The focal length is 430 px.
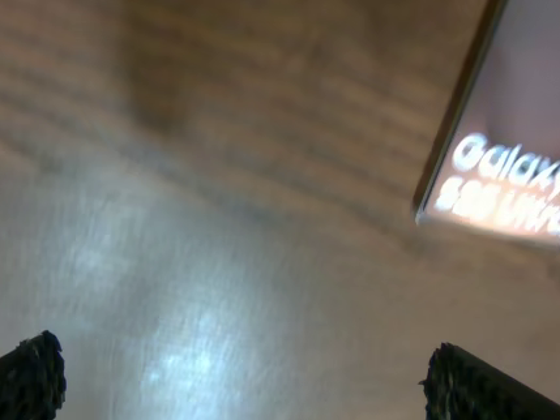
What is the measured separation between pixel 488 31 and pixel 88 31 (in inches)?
5.89

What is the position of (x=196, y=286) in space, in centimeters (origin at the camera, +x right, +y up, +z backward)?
(-3.8, -3.5, -19.0)

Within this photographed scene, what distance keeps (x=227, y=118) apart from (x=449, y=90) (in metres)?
0.092

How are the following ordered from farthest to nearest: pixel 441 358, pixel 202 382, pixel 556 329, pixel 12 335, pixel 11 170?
pixel 556 329
pixel 202 382
pixel 12 335
pixel 11 170
pixel 441 358

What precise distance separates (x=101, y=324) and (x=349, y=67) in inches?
6.10

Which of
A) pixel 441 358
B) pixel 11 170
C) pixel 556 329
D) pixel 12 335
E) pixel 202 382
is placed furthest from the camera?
pixel 556 329

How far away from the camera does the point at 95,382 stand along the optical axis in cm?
19.8

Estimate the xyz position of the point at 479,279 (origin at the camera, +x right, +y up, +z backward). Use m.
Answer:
(0.098, -0.034, -0.215)

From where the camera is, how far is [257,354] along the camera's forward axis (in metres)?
0.208

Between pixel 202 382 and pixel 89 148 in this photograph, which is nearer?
pixel 89 148

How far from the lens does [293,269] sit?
0.641 feet

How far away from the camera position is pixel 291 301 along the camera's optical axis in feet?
0.660

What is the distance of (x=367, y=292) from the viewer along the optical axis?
0.678 feet

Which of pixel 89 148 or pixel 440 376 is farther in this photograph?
pixel 89 148

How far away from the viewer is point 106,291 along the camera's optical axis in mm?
183

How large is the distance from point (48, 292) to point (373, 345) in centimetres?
15.8

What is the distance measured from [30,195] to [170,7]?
0.092m

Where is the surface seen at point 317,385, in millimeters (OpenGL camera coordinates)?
(19, -91, -221)

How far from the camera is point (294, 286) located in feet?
0.651

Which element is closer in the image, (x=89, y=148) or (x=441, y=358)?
(x=441, y=358)

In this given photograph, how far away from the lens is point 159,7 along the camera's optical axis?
0.494 ft

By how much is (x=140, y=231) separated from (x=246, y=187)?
49 millimetres

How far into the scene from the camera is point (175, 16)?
0.152 meters
